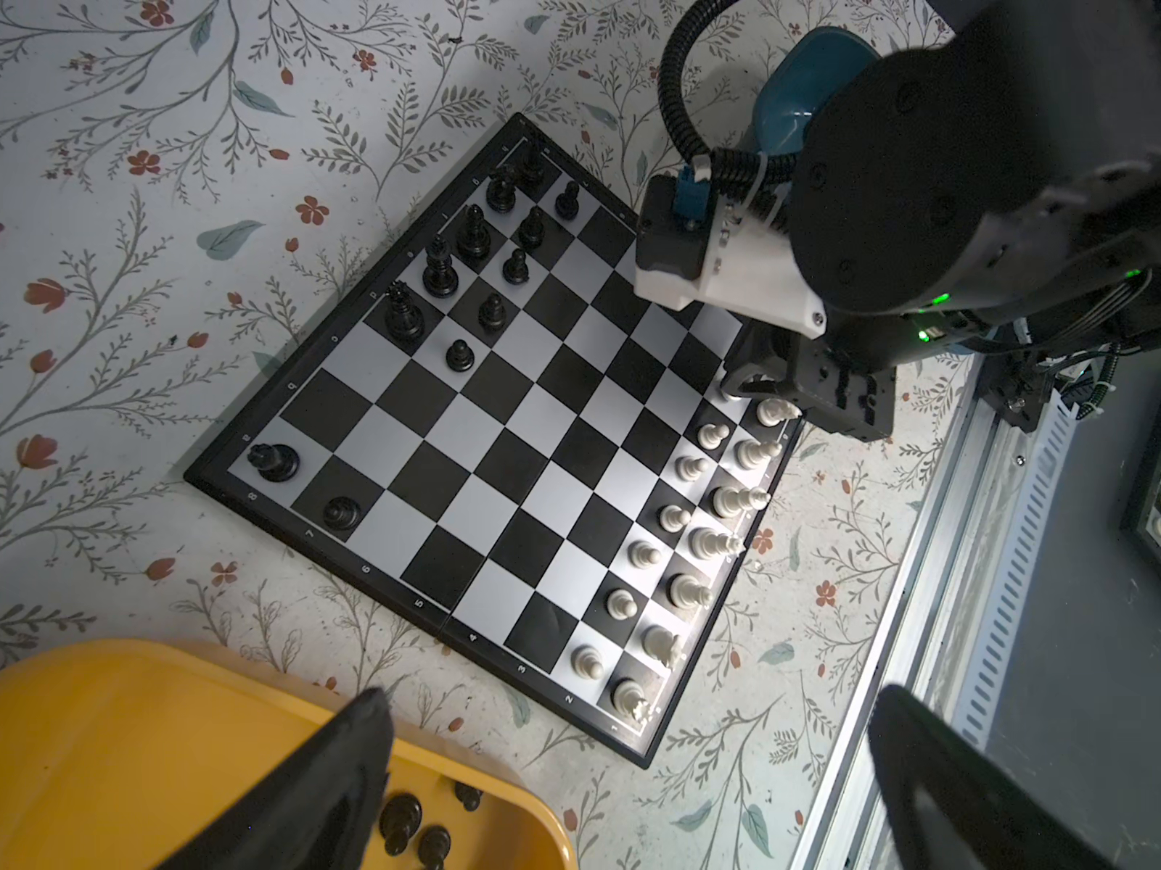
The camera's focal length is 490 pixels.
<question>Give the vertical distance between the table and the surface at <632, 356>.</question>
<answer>It's 1.6 cm up.</answer>
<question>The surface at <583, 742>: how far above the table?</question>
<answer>Its height is 0.0 cm.</answer>
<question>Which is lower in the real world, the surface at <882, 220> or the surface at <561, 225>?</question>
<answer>The surface at <561, 225> is lower.</answer>
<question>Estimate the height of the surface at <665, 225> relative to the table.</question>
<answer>Its height is 13.4 cm.</answer>
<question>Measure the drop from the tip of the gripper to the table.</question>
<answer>The drop is 21.3 cm.</answer>
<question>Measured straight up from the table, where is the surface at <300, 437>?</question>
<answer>It's 1.6 cm up.</answer>
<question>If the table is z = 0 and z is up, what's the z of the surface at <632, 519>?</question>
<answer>It's 1.6 cm up.</answer>
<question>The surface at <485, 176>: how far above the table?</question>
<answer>Its height is 1.6 cm.</answer>
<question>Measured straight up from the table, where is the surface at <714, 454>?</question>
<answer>Its height is 1.6 cm.</answer>
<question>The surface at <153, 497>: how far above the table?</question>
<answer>Its height is 0.0 cm.</answer>
